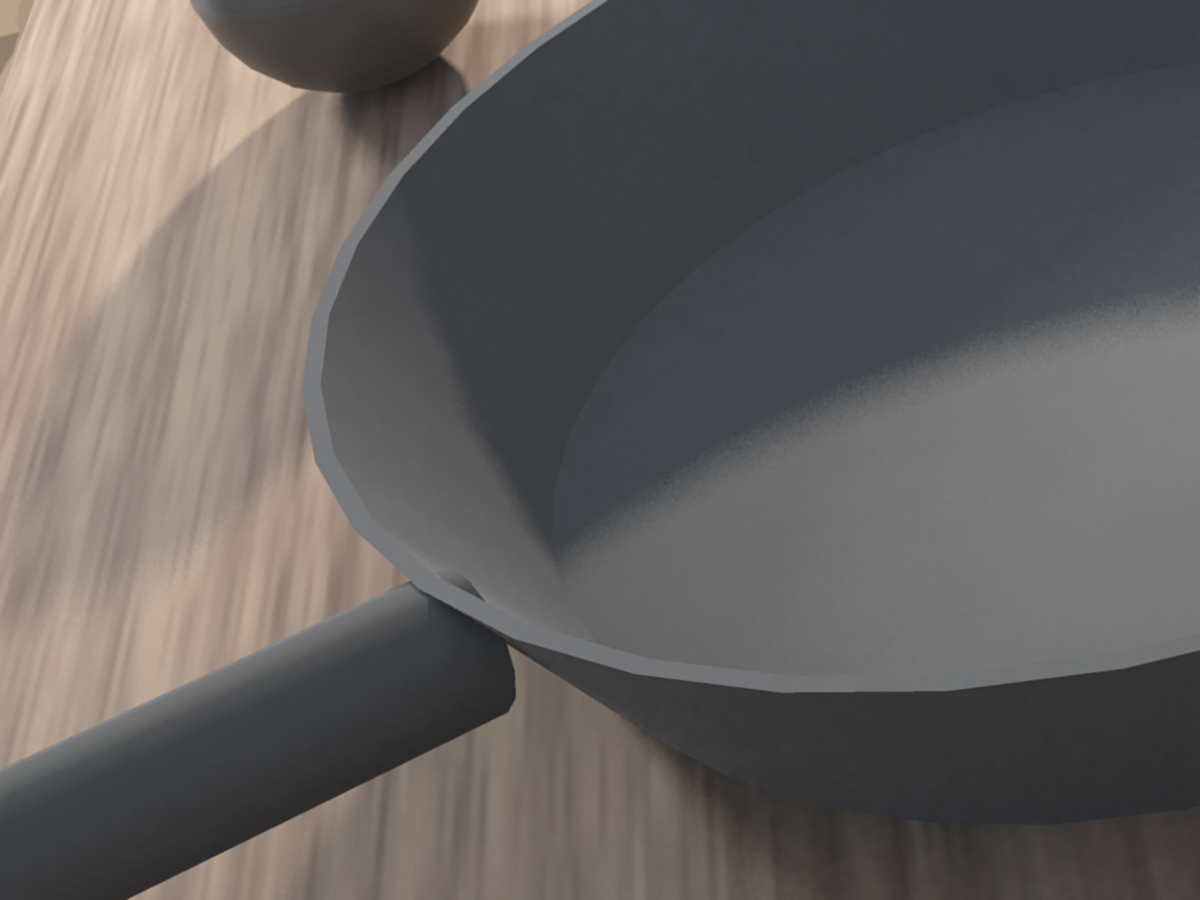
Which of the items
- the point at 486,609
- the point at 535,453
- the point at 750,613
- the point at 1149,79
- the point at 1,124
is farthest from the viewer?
the point at 1,124

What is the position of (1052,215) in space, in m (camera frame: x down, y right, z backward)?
(-0.040, 0.076, -0.509)

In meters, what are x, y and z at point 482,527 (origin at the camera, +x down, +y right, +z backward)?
(0.012, -0.018, -0.458)

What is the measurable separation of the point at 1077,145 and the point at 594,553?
0.401 ft

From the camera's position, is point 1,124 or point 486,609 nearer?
point 486,609

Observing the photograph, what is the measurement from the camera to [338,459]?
17.16 inches

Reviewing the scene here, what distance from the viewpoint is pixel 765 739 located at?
386 mm

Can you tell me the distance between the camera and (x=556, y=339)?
50.8 cm

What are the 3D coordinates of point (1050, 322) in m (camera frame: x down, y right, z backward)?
(-0.020, 0.072, -0.483)

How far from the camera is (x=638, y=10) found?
0.534 m

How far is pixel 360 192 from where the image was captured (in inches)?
23.69

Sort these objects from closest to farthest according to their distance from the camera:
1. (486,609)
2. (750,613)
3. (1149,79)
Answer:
(486,609)
(750,613)
(1149,79)

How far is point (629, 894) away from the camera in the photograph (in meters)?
0.410

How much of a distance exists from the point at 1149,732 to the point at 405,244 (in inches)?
6.93

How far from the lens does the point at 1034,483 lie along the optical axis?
1.476ft

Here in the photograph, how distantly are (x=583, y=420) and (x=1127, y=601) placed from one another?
114 mm

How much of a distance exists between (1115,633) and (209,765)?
0.416 ft

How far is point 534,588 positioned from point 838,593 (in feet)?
0.151

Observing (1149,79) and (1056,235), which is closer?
(1056,235)

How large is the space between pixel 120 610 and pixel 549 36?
0.409 feet

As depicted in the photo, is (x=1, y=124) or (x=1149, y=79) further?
(x=1, y=124)

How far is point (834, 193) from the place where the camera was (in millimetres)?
537

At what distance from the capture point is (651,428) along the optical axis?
0.493 m
